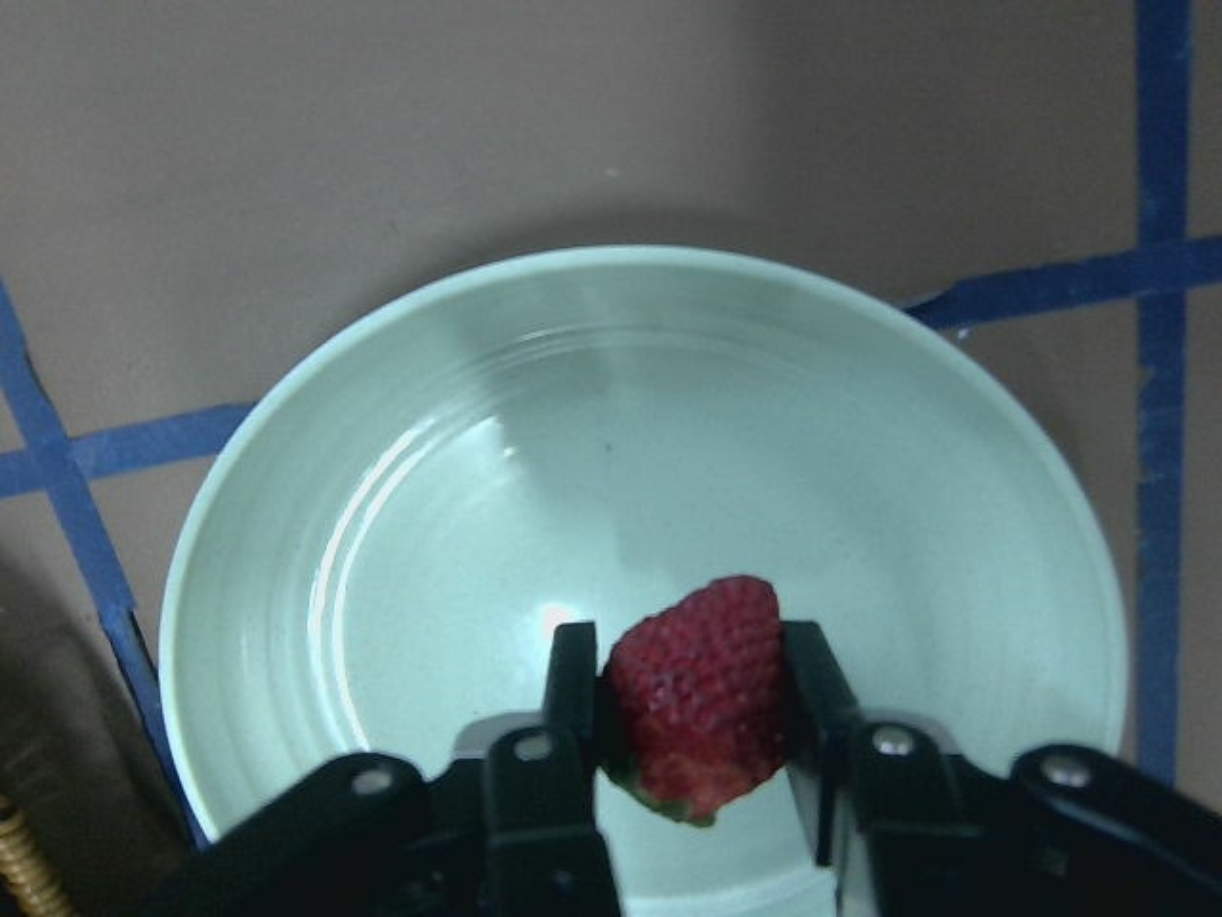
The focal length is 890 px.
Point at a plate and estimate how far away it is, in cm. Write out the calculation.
Location: (579, 434)
Endpoints: (175, 560), (1077, 486)
Apparent span = sqrt((1077 - 175)^2 + (560 - 486)^2) = 905 px
Physical span: about 17.1 cm
Depth = focal length * physical span / apparent span = 890 * 17.1 / 905 = 16.8 cm
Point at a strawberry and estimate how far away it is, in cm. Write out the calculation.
Location: (694, 673)
Endpoints: (693, 593), (693, 822)
Apparent span = 822 - 593 = 229 px
Physical span: about 3.6 cm
Depth = focal length * physical span / apparent span = 890 * 3.6 / 229 = 14.0 cm
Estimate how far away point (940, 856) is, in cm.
8.2
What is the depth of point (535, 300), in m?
0.164
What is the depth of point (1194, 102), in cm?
16.8
